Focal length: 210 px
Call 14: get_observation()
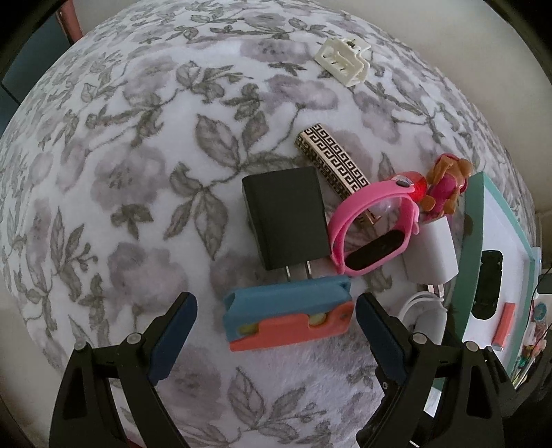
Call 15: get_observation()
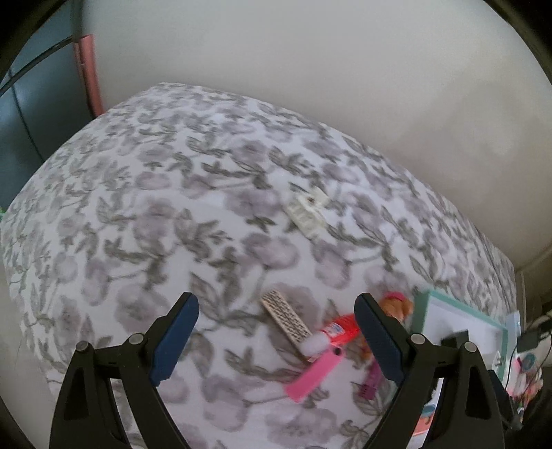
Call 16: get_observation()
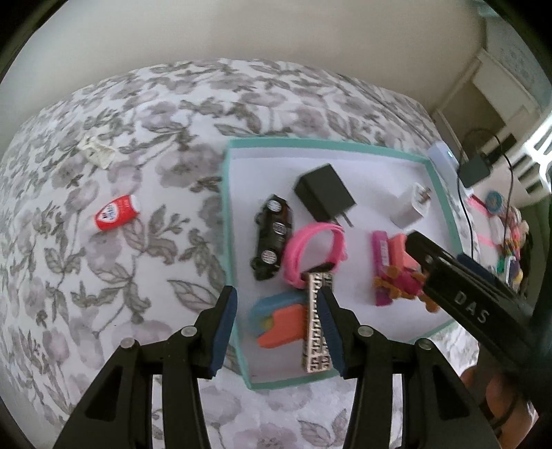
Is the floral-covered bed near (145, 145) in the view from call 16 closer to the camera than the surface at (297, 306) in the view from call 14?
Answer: No
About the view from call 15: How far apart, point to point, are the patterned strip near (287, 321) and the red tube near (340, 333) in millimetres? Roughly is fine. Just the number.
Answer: 52
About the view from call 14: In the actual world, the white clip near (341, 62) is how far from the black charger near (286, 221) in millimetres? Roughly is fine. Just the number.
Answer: 175
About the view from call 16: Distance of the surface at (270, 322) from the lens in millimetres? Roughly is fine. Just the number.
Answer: 156
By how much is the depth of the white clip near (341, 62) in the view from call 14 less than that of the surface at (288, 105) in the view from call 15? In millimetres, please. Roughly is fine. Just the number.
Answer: 297
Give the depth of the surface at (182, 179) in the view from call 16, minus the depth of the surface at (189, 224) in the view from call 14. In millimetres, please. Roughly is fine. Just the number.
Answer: 81
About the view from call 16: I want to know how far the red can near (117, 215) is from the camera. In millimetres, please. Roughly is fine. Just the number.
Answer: 169
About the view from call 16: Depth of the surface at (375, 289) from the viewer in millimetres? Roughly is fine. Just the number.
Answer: 194
